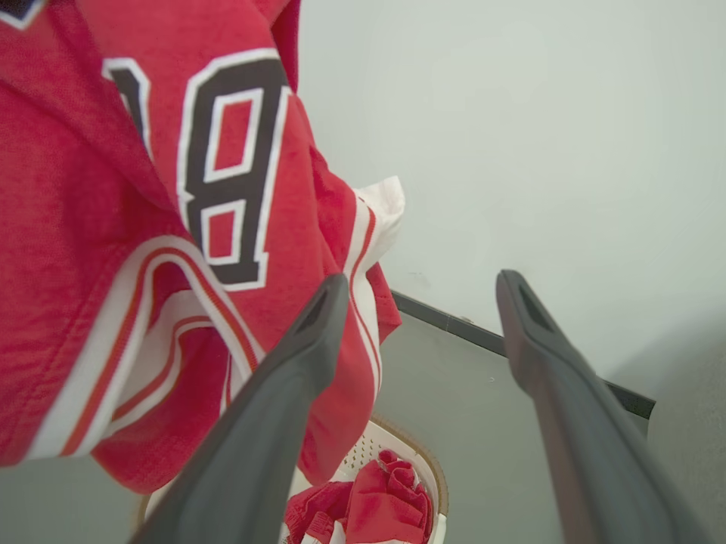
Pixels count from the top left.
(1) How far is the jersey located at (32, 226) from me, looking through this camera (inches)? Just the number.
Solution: 4.0
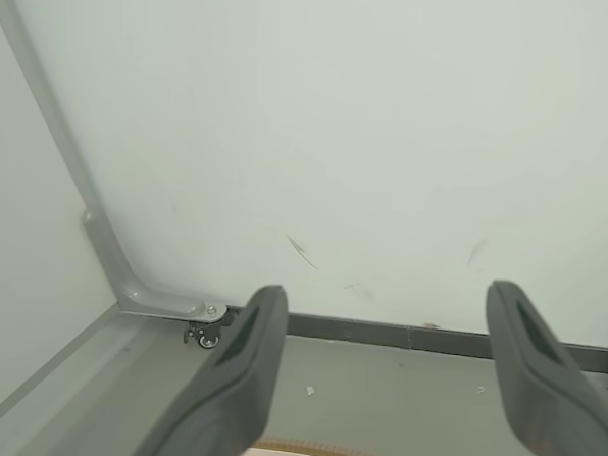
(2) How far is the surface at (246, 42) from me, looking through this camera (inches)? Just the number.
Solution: 24.8
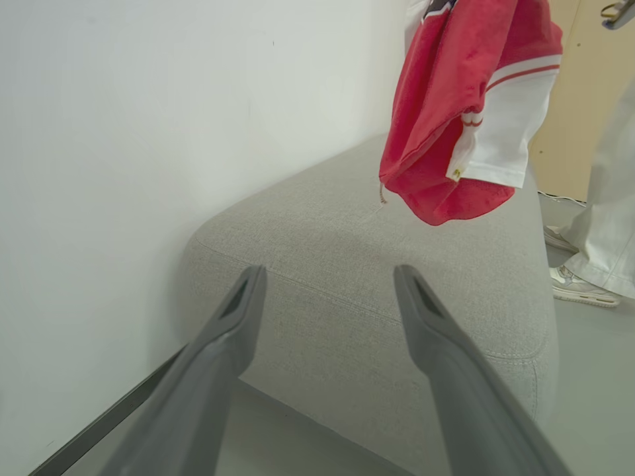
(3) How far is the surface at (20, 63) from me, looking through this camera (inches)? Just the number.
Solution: 13.0
